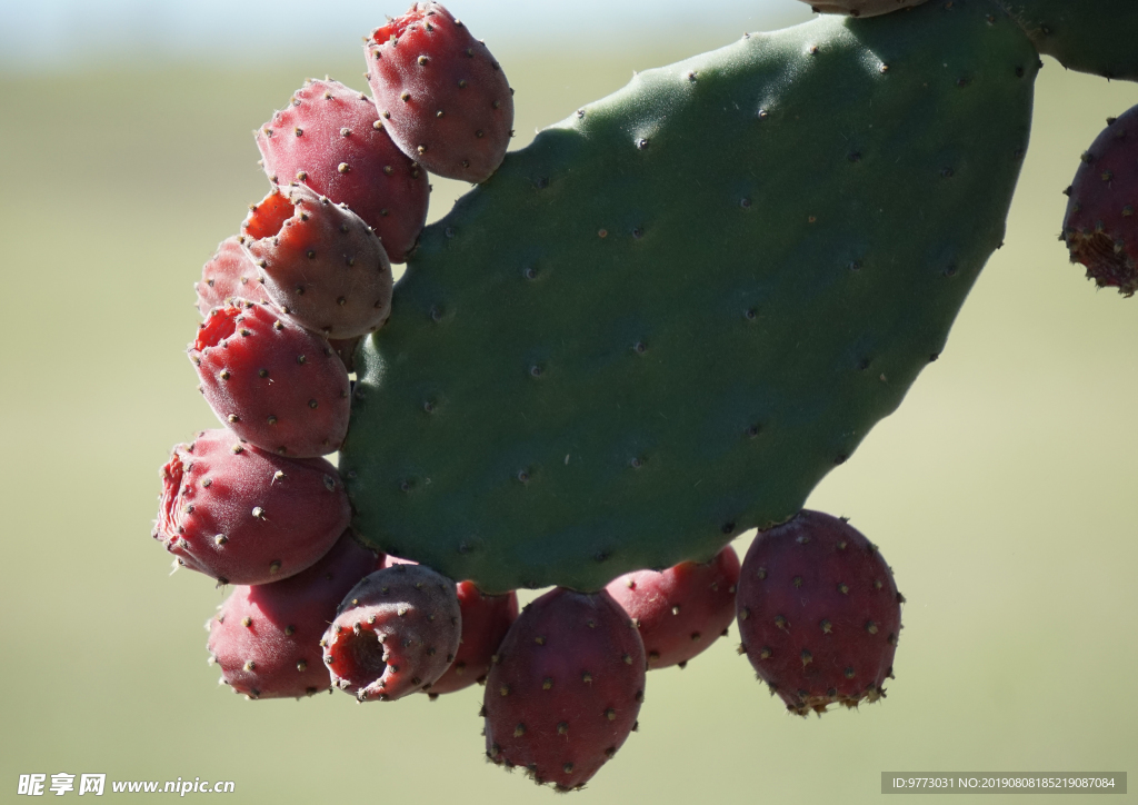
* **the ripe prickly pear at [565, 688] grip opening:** 5.1cm.
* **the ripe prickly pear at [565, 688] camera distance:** 53.3cm.
